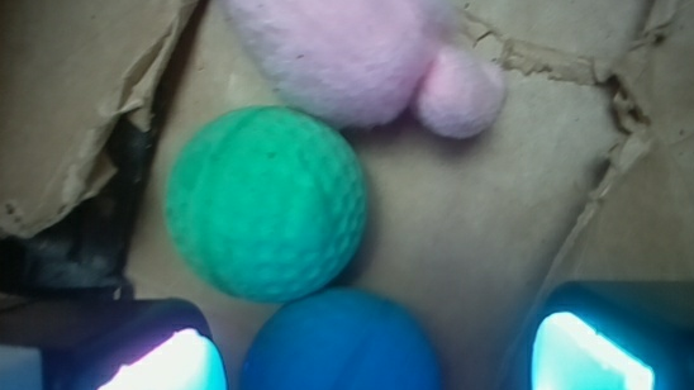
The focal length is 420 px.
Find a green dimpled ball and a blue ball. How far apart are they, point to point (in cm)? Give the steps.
Green dimpled ball: pixel (266, 191), depth ~ 7.8 cm
Blue ball: pixel (342, 381), depth ~ 7.5 cm
Gap across the image ~ 3.7 cm
Depth gap = 7.8 - 7.5 = 0.3 cm
Straight-line distance = sqrt(gap across the image**2 + depth gap**2) = sqrt(3.7**2 + 0.3**2) = 3.7 cm
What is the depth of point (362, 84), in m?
0.073
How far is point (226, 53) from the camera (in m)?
0.108
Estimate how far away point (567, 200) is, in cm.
9.6
